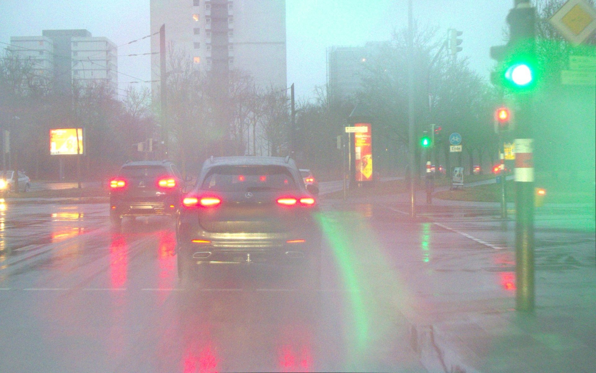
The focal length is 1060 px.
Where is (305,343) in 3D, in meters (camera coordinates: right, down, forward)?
(0.12, 1.90, 12.63)

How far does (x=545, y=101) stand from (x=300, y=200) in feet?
10.8

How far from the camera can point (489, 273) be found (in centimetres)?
1084

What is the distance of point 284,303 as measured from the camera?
12.6m

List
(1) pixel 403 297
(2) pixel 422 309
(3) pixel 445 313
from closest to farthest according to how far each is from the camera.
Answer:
(3) pixel 445 313
(2) pixel 422 309
(1) pixel 403 297

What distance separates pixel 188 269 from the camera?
12.6 meters

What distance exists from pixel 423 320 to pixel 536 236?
142 cm

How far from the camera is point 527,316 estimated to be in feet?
35.3

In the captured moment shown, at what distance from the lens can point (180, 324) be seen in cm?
1261

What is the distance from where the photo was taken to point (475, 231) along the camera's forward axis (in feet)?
35.7

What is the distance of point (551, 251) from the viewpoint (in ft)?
35.3

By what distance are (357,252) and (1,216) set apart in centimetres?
3324

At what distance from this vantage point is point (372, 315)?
12.6 m

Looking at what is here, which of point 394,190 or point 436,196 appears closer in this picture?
point 436,196

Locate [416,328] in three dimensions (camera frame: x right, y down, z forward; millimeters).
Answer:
(1202, 1442, 10633)

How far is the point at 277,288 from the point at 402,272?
4.92 ft

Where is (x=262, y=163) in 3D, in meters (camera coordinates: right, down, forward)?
(-0.40, -0.23, 12.71)

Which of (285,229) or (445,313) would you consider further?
(285,229)

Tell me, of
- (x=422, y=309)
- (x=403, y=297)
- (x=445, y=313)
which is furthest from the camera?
(x=403, y=297)

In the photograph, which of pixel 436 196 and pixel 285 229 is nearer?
pixel 436 196

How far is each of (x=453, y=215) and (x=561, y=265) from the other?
1181mm

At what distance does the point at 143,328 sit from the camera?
1254cm

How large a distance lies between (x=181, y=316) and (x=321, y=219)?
202cm
